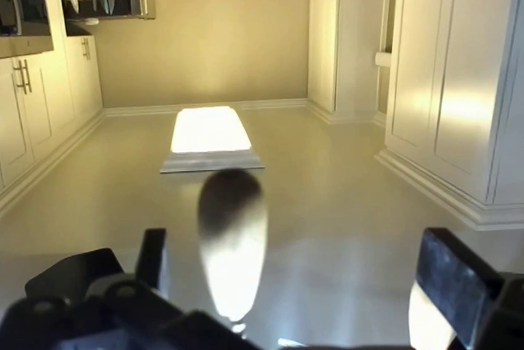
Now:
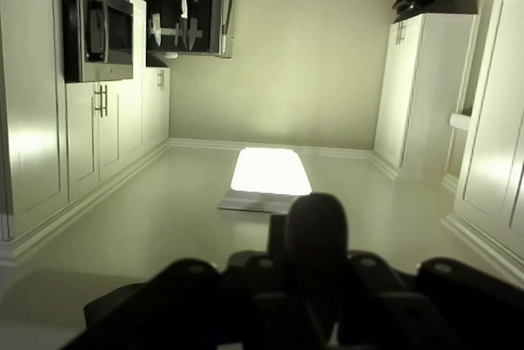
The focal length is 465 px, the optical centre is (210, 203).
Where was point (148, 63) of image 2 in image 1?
[68, 33]
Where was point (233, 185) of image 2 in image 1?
[173, 149]
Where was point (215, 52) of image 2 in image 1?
[137, 14]
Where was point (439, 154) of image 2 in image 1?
[368, 93]
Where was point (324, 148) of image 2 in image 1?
[260, 101]
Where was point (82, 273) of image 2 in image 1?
[28, 256]
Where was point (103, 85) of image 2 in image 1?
[22, 60]
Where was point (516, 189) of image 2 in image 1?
[436, 118]
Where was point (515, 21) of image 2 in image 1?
out of view
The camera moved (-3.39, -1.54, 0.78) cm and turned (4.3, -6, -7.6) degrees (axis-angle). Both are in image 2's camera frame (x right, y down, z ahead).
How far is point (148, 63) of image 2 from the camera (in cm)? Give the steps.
Same point in image 1: (68, 33)
Lens distortion: small
With the camera's turn undone = (68, 33) rotated by (-4.3, 6, 7.6) degrees = (143, 62)
Disparity in x = 143 - 148 = -5 px, too small to triangulate
Estimated depth: about 356.6 cm
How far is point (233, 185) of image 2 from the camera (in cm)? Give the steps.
Same point in image 1: (173, 149)
Lens distortion: small
With the camera's turn undone = (173, 149) rotated by (-4.3, 6, 7.6) degrees = (227, 183)
Disparity in x = 227 - 233 = -6 px, too small to triangulate
Estimated depth: about 260.4 cm
